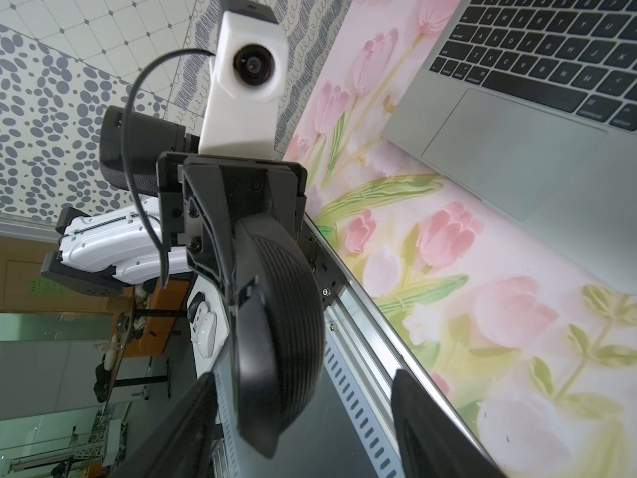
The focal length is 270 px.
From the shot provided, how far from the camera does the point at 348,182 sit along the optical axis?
1.509 ft

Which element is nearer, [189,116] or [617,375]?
[617,375]

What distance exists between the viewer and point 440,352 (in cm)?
30.4

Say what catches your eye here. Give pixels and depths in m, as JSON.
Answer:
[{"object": "laptop", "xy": [535, 173], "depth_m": 0.259}]

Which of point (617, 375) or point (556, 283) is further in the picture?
point (556, 283)

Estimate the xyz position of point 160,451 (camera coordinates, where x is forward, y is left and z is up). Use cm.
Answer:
(6.0, 3.7, -4.6)

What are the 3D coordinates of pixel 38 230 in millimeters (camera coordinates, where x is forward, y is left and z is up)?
(529, 596, 17)

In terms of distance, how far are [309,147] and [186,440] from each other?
549mm

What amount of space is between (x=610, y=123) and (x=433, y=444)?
11.42 inches

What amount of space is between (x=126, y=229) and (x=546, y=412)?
46.2 centimetres

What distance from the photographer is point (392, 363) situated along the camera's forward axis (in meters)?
0.34

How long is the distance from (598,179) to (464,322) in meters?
0.16

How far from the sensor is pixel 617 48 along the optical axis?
22.9 cm

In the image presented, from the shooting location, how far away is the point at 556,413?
231 mm

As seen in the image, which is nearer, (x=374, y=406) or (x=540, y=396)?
(x=540, y=396)

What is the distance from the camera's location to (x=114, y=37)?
438 millimetres

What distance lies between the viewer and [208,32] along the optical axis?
0.49 meters

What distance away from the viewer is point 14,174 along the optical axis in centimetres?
47.5
